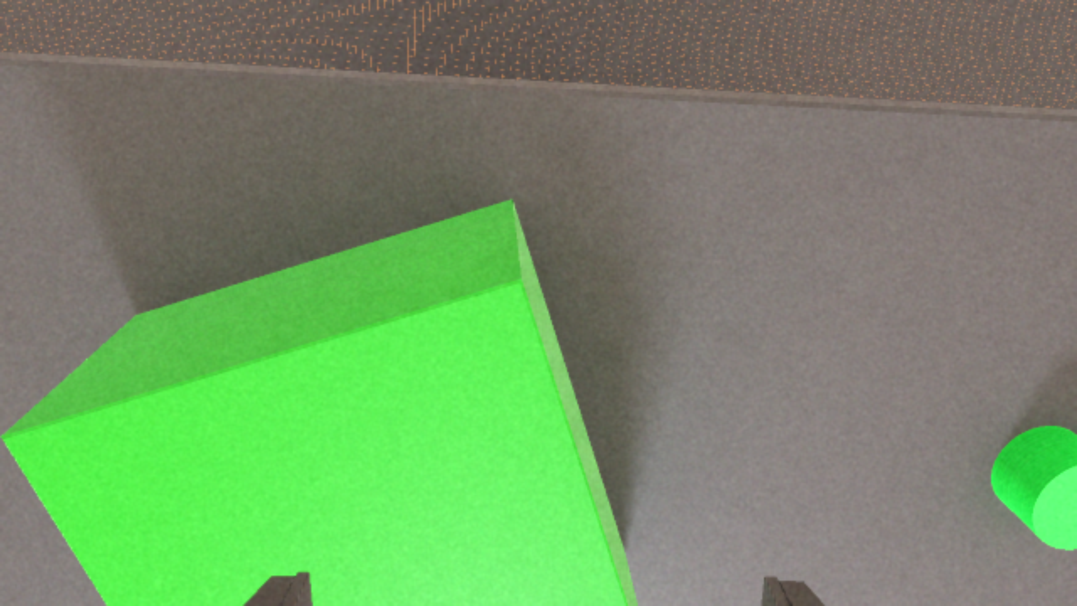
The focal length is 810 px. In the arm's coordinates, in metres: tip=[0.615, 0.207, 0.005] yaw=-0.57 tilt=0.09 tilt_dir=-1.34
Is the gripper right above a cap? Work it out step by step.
Cap: at (1040, 482)
Spot straight below the gripper: (517, 363)
Gap right in the picture ≈ 0.221 m
Gap up in the picture ≈ -0.091 m
Picture right, in the arm's axes = (cos(yaw), sin(yaw)) = (cos(-0.57), sin(-0.57)) = (0.842, -0.540)
Picture up, in the arm's axes = (-sin(yaw), cos(yaw)) = (0.540, 0.842)
Move = gap right × picture right + gap up × picture up = 0.221 × (0.842, -0.540) + (-0.091) × (0.540, 0.842) = (0.137, -0.196) m
Target = tip + move = (0.615, 0.207) + (0.137, -0.196) = (0.752, 0.011) m
Length of the move = √(0.137² + (-0.196)²) = 0.239 m
Lined up (within 0.02 m)? 0.239 ≥ 0.02, so no
